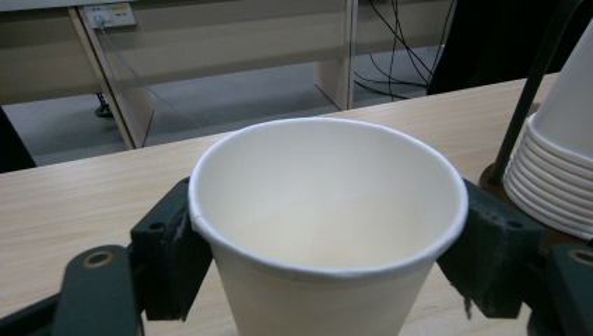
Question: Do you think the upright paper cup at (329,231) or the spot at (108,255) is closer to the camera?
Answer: the spot at (108,255)

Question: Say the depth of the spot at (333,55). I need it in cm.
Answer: about 152.6 centimeters

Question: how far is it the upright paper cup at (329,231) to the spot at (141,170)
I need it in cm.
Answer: about 20.8 centimeters

